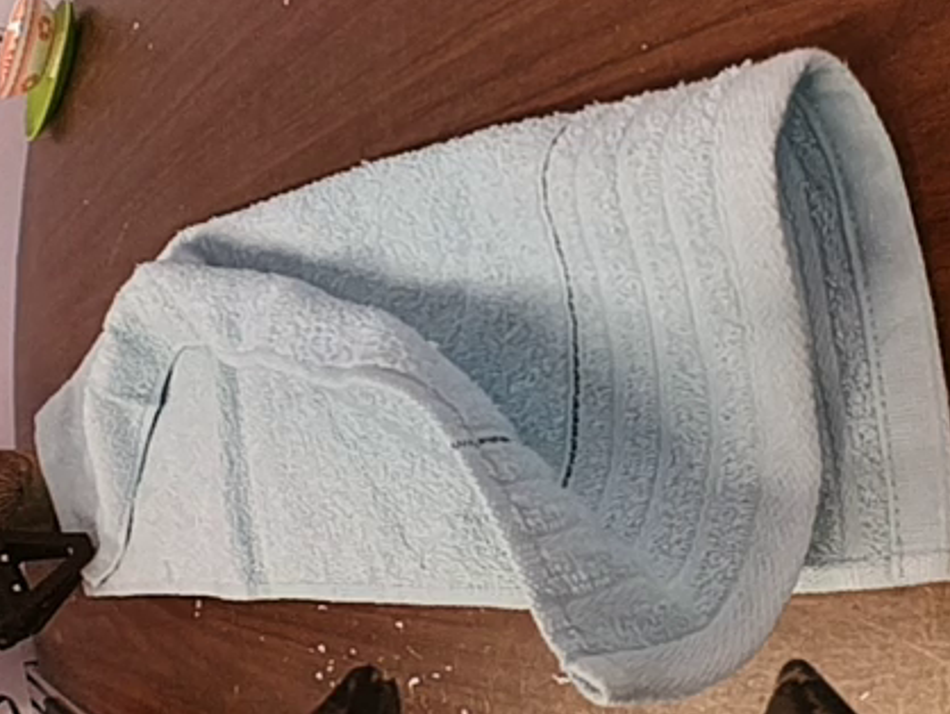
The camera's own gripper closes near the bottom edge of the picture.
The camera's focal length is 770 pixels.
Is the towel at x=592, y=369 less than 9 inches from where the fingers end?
Yep.
